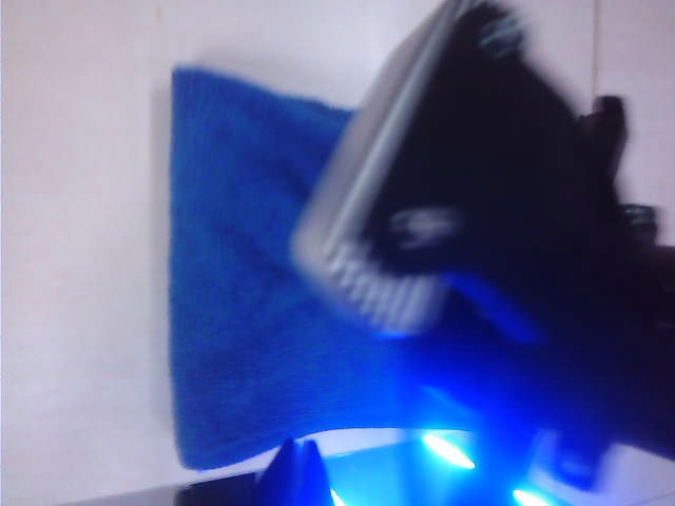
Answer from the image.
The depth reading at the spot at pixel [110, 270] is one hundred eighty-eight millimetres.
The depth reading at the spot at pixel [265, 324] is two hundred seven millimetres.
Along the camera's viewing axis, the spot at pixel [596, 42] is two hundred sixty-three millimetres out.
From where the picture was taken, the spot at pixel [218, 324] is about two hundred two millimetres away.
